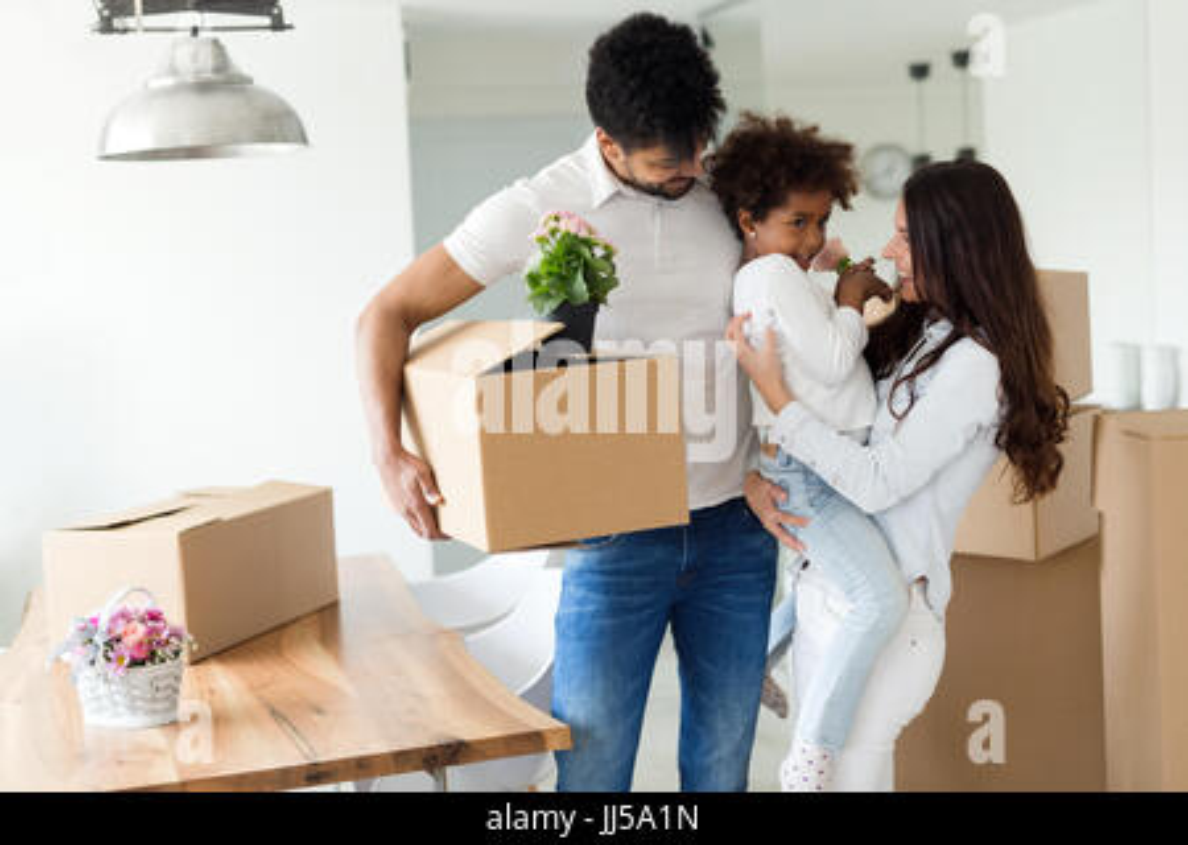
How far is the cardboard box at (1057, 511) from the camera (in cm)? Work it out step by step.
Endpoints: (1080, 408), (1080, 544)
True size ≈ 24.3 cm
Size in pixels = 544 - 408 = 136 px
Focal length ≈ 1350 px
Distance = focal length · true size / size in pixels = 1350 · 24.3 / 136 = 241.2 cm
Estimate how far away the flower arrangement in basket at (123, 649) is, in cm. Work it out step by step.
Endpoints: (124, 588), (124, 728)
True size ≈ 20.0 cm
Size in pixels = 728 - 588 = 140 px
Distance = focal length · true size / size in pixels = 1350 · 20.0 / 140 = 192.9 cm
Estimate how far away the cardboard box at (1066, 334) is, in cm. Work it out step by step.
Endpoints: (1064, 270), (1073, 401)
True size ≈ 24.1 cm
Size in pixels = √((1073 - 1064)² + (401 - 270)²) = 131 px
Distance = focal length · true size / size in pixels = 1350 · 24.1 / 131 = 248.4 cm
